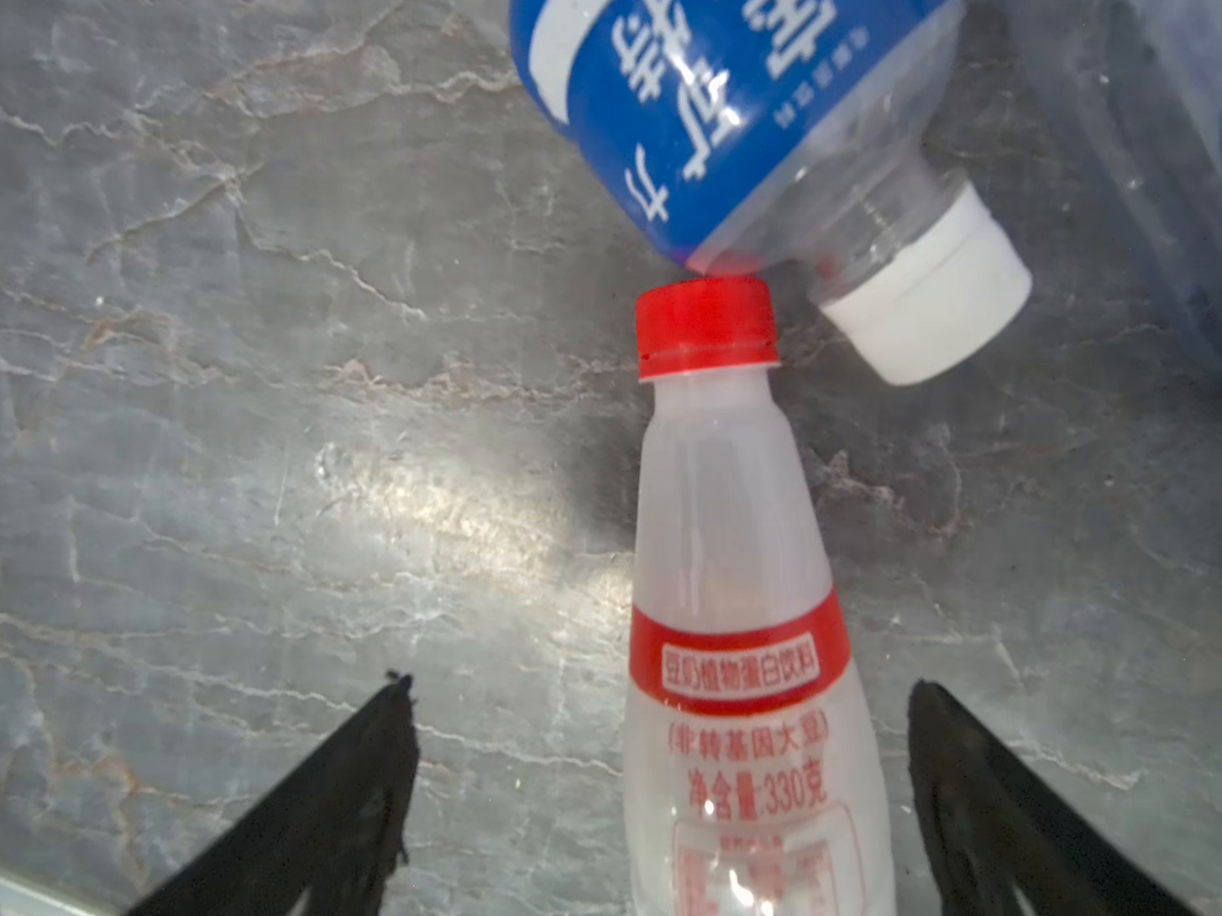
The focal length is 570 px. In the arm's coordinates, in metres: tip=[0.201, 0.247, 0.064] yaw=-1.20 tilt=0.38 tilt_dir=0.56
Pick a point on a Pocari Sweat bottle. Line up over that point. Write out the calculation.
Pocari Sweat bottle: pixel (732, 46)
Where the gripper would land: (659, 672)
Error right in the image ≈ 0.011 m
Error up in the image ≈ 0.094 m
Image right, in the arm's axes = (cos(yaw), sin(yaw)) = (cos(-1.20), sin(-1.20)) = (0.362, -0.932)
Image up, in the arm's axes = (-sin(yaw), cos(yaw)) = (0.932, 0.362)
Move = error right * image right + error up * image up = 0.011 * (0.362, -0.932) + 0.094 * (0.932, 0.362) = (0.092, 0.024) m
New position = tip + move = (0.201, 0.247) + (0.092, 0.024) = (0.293, 0.271) m
Length of the move = sqrt(0.092^2 + 0.024^2) = 0.095 m
Lined up before the move (within 0.02 m)? 0.095 >= 0.02, so no
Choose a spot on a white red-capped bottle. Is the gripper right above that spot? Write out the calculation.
White red-capped bottle: pixel (755, 787)
Where the gripper would land: (659, 672)
Error right in the image ≈ 0.017 m
Error up in the image ≈ -0.014 m
Image right, in the arm's axes = (cos(yaw), sin(yaw)) = (cos(-1.20), sin(-1.20)) = (0.362, -0.932)
Image up, in the arm's axes = (-sin(yaw), cos(yaw)) = (0.932, 0.362)
Move = error right * image right + error up * image up = 0.017 * (0.362, -0.932) + (-0.014) * (0.932, 0.362) = (-0.007, -0.021) m
New position = tip + move = (0.201, 0.247) + (-0.007, -0.021) = (0.194, 0.226) m
Length of the move = sqrt((-0.007)^2 + (-0.021)^2) = 0.022 m
Lined up (within 0.02 m)? 0.022 >= 0.02, so no
